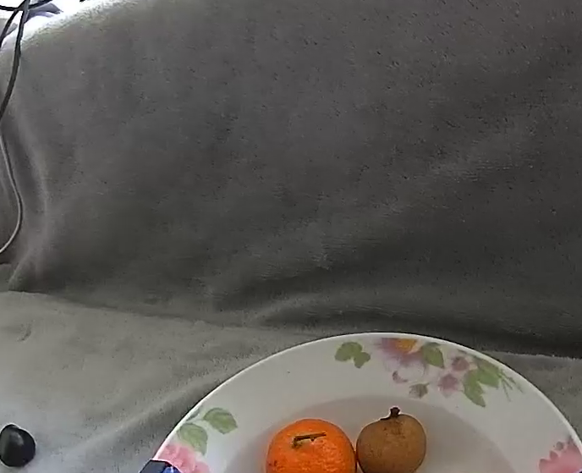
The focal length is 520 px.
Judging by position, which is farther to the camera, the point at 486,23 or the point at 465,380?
the point at 465,380

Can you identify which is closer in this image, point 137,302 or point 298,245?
point 298,245

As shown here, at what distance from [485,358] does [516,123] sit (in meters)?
0.098

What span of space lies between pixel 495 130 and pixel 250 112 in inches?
4.50

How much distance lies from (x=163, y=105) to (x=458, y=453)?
8.73 inches

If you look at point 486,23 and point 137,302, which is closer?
point 486,23

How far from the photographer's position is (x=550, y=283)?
0.227m

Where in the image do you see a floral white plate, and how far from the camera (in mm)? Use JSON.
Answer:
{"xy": [502, 404], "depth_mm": 187}

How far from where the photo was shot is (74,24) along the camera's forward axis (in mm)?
265

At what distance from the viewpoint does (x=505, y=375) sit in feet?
0.627

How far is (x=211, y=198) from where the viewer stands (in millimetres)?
295

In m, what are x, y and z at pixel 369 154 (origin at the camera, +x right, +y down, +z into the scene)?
(0.035, -0.038, 0.236)

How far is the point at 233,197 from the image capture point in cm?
28.8

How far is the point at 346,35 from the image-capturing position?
20.7cm

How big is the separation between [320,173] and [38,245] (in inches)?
10.64

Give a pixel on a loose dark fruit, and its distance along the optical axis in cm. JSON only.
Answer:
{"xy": [15, 443], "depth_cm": 25.2}

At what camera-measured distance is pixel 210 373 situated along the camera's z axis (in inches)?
10.78

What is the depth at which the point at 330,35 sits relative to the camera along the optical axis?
0.211m

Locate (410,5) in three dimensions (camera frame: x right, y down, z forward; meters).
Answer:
(0.043, -0.093, 0.188)
